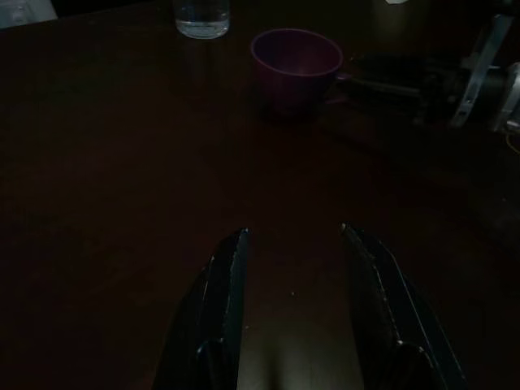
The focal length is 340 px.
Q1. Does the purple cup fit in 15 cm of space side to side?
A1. Yes.

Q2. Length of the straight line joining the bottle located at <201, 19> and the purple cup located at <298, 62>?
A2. ~16.2 cm.

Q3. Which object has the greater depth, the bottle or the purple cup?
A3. The bottle.

